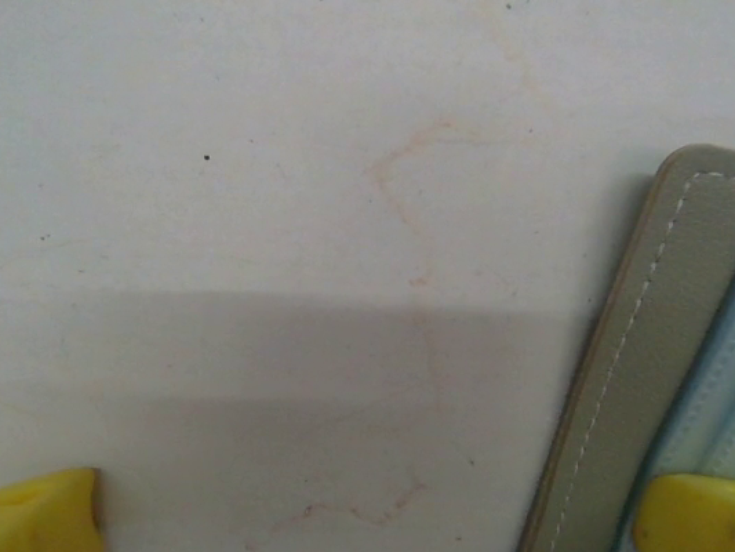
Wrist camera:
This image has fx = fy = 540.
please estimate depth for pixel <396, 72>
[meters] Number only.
0.069

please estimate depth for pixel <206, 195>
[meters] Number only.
0.075

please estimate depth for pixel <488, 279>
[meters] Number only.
0.075

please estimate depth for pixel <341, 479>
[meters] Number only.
0.084

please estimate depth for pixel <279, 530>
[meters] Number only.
0.087

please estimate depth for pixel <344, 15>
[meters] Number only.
0.068

